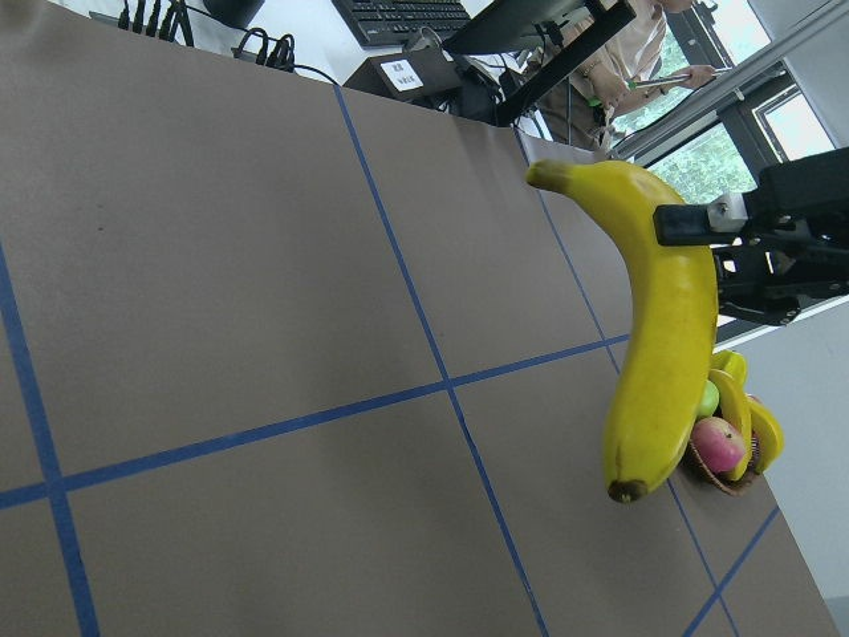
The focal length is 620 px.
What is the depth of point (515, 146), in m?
1.047
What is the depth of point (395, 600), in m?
0.524
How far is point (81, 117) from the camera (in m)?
0.505
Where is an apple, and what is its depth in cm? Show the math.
Pixel: (720, 445)
Endpoints: (701, 458), (732, 427)
Size in pixels = √((732 − 701)² + (458 − 427)²) = 44 px
Physical size ≈ 6.8 cm
Distance from the camera = focal length × physical size / size in pixels = 620 × 6.8 / 44 = 95.8 cm
